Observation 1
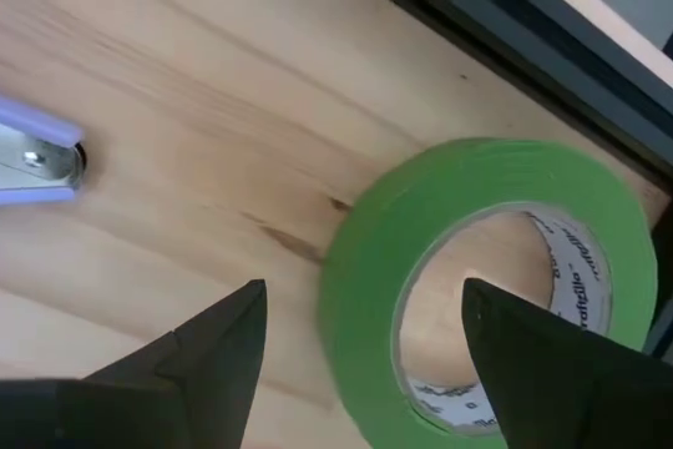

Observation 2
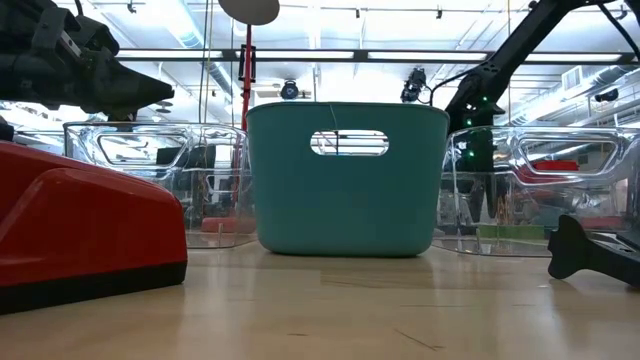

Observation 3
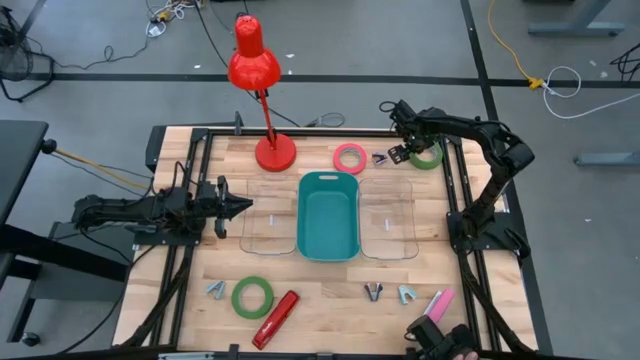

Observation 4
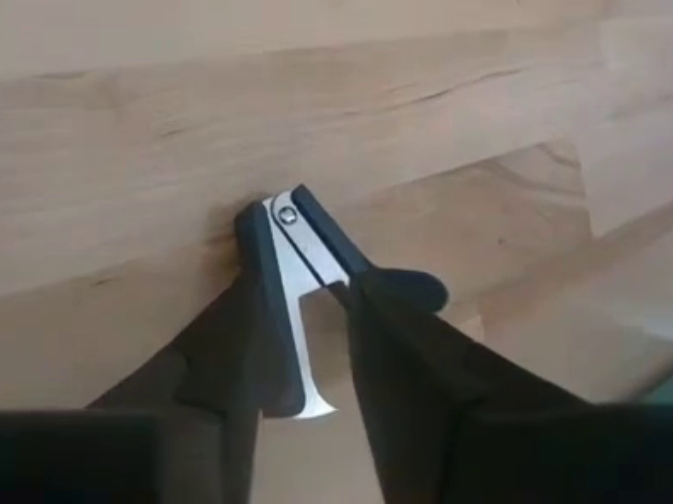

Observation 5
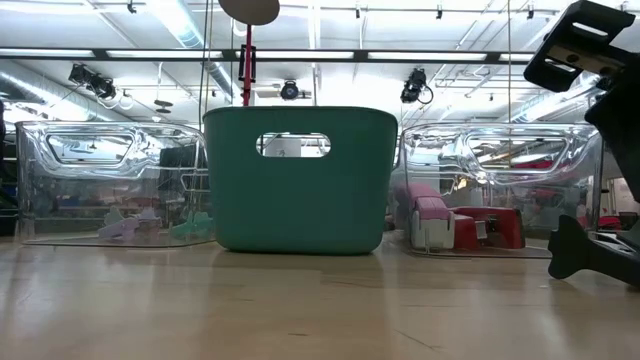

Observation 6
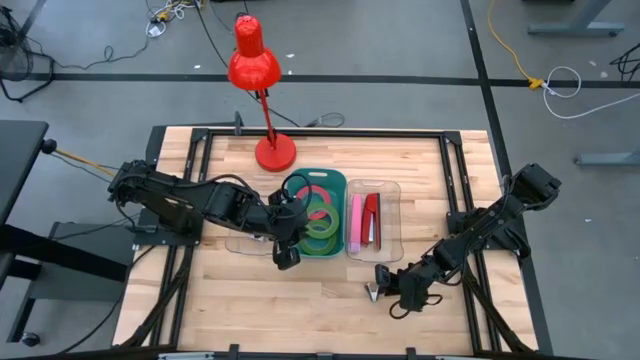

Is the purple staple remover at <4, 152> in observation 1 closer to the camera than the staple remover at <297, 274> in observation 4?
yes

